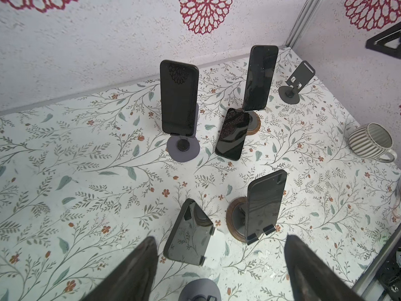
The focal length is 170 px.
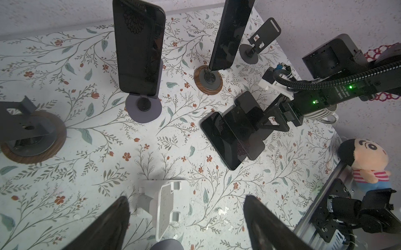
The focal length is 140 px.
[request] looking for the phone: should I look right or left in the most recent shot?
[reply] left
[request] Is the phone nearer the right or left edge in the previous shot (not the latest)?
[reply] right
